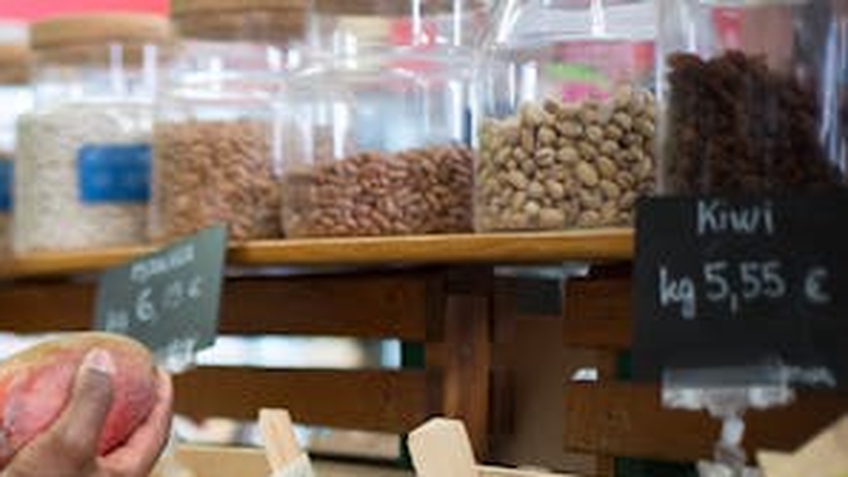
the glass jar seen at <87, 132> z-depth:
2.19 metres.
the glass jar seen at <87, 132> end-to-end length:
0.19 metres.
